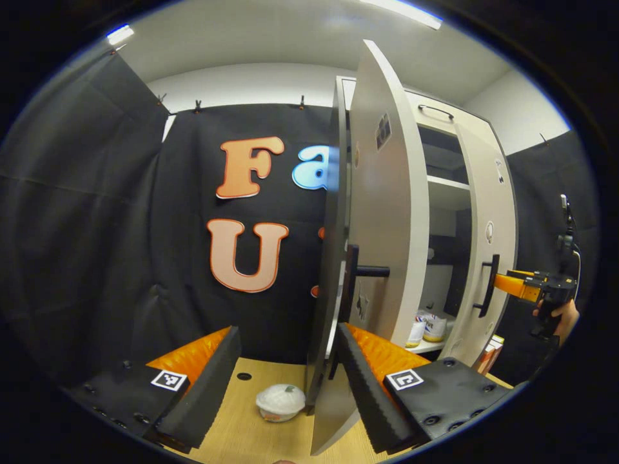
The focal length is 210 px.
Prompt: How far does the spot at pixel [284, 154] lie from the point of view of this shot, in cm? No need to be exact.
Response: 77 centimeters from the camera.

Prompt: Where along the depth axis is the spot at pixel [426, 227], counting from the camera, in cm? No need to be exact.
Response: It's roughly 15 centimeters from the lens.

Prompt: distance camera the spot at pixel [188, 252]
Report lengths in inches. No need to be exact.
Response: Looks like 30 inches.

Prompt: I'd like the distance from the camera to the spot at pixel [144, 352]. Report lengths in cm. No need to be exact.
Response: It's about 51 centimeters away.

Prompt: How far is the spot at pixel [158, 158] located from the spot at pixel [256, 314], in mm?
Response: ~944 millimeters

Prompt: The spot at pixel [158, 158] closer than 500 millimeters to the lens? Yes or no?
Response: No.

